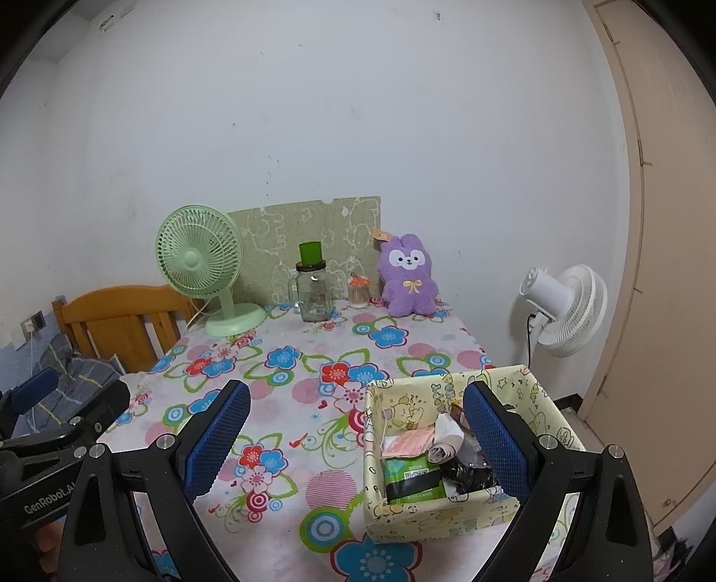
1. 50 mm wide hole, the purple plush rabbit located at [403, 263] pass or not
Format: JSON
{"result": false}
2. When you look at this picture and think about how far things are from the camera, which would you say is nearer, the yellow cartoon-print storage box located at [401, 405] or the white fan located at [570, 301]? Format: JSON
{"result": "yellow cartoon-print storage box"}
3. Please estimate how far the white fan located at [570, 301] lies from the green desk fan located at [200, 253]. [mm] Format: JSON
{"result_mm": 934}
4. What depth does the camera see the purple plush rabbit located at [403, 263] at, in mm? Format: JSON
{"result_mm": 657}
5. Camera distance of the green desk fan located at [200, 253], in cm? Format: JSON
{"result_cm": 49.7}
